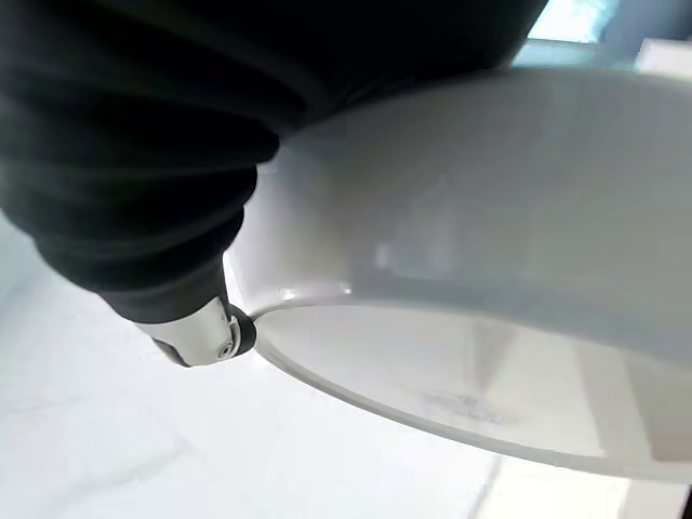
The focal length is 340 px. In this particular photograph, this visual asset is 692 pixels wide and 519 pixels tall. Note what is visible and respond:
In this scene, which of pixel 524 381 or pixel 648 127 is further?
pixel 524 381

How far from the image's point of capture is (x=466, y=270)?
63 mm

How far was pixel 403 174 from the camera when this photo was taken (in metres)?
0.066

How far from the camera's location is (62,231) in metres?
0.061

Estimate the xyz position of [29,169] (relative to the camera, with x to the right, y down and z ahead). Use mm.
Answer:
(-46, -17, 52)

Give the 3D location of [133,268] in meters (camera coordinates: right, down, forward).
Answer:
(-0.043, -0.002, 0.075)

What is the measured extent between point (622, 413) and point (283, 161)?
0.190 meters

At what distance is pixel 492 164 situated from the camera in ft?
0.197

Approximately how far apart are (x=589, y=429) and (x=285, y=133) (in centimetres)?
20.6

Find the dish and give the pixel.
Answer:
(487, 271)

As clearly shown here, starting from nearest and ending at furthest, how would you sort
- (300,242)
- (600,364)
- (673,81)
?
1. (673,81)
2. (300,242)
3. (600,364)

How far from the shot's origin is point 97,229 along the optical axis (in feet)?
0.198

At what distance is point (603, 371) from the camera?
0.490 ft

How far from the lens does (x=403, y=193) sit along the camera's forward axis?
0.066 meters

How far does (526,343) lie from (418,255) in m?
0.118

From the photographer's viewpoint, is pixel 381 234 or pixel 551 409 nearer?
pixel 381 234

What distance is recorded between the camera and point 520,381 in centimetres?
16.9

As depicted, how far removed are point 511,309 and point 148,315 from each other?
0.097m
